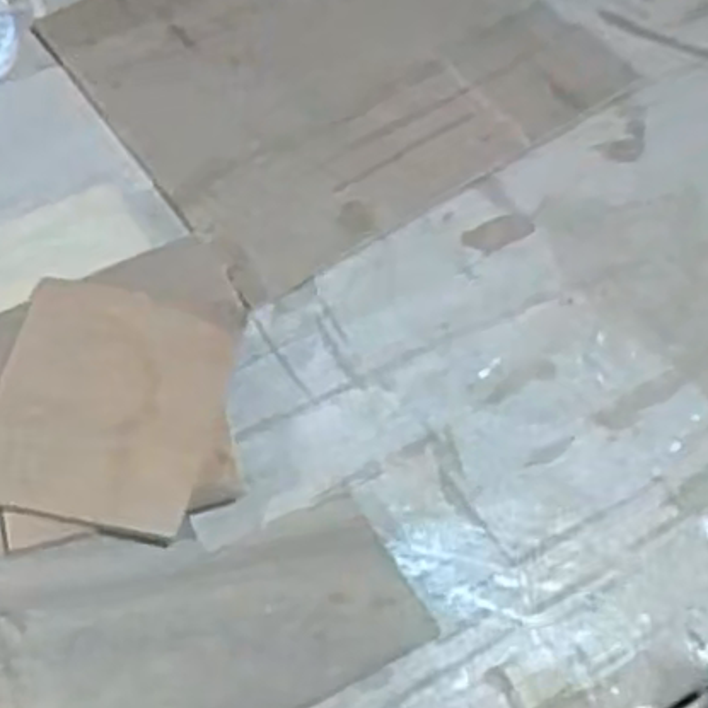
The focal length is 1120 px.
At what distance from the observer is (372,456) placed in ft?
2.064

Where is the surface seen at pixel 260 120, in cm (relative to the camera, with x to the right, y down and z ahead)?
(-6.3, -15.7, 75.6)

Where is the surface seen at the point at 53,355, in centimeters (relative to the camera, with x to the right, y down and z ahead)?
(-17.1, 0.1, 63.2)

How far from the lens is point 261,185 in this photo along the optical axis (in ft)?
2.380

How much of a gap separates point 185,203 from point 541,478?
28.2 centimetres

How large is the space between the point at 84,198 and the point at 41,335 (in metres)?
0.103

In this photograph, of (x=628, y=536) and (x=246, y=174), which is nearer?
(x=628, y=536)

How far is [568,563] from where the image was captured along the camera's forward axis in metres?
0.599

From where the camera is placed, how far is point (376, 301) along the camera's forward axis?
0.685 meters

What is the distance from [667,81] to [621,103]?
0.128ft

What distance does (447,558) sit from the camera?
598mm

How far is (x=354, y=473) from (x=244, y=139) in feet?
0.826

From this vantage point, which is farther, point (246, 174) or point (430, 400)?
point (246, 174)

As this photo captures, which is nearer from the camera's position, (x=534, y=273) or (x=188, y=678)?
(x=188, y=678)

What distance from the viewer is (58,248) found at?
678 mm

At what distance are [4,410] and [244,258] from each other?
0.569 feet

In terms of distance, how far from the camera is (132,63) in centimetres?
78.2

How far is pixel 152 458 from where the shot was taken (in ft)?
1.989

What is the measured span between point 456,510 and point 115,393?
20.0 centimetres

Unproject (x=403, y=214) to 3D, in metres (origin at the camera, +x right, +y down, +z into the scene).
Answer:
(0.031, -0.089, 0.718)

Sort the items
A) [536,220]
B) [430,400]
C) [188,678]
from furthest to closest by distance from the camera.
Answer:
[536,220], [430,400], [188,678]

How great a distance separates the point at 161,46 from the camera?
2.595 ft

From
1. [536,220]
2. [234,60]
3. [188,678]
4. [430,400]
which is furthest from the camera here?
[234,60]
